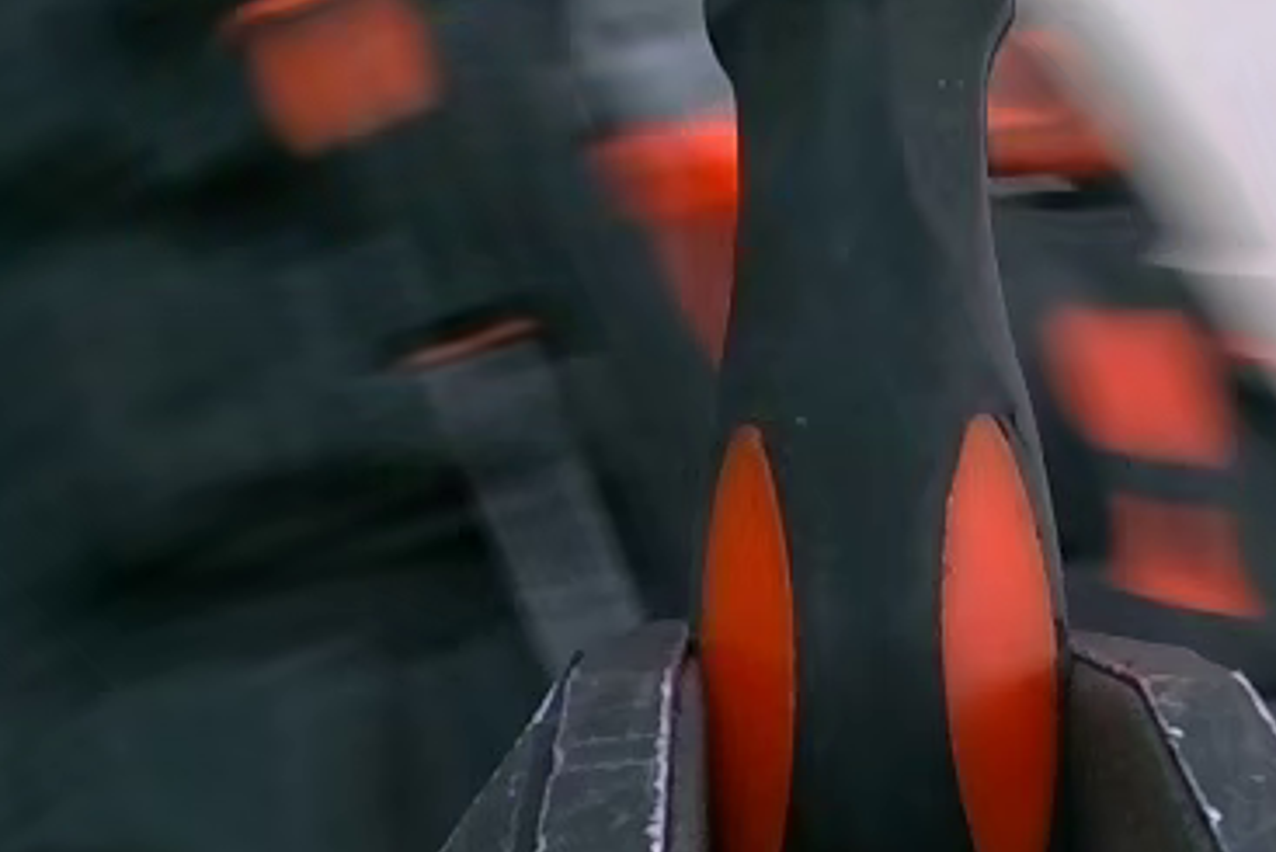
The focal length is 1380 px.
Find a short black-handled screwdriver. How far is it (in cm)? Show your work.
Position in the image: (863, 467)
Endpoints: (716, 458), (1036, 455)
Span in pixels = √((1036 − 716)² + (458 − 455)²) = 320 px
Physical span ≈ 2.2 cm
Depth = focal length × physical span / span in pixels = 1380 × 2.2 / 320 = 9.5 cm
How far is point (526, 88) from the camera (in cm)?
27.3
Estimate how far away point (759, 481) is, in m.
0.094
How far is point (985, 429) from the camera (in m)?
0.094
